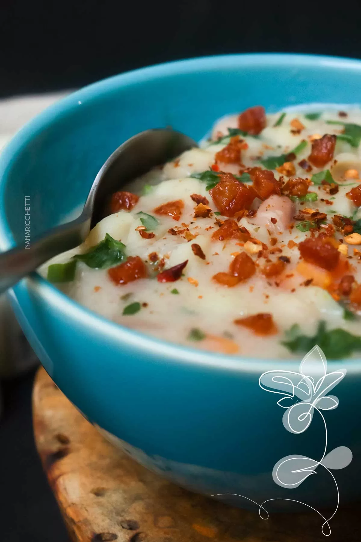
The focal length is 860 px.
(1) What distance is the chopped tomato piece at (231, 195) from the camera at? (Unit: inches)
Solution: 11.6 in.
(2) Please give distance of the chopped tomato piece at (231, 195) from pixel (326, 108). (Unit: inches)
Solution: 3.9 in.
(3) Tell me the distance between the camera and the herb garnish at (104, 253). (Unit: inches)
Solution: 11.0 in.
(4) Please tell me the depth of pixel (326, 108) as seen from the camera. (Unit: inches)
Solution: 14.6 in.
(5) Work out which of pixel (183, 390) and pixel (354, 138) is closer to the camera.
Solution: Pixel (183, 390).
